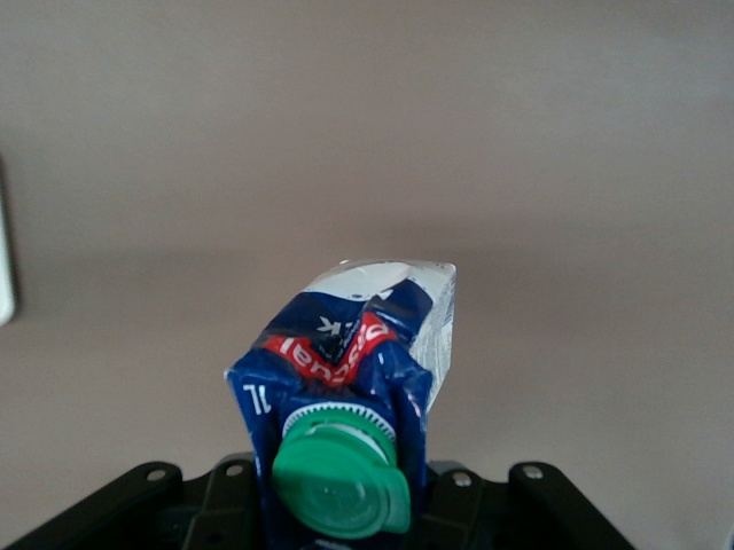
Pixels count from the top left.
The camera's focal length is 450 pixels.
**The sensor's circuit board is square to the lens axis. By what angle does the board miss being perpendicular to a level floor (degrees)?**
70

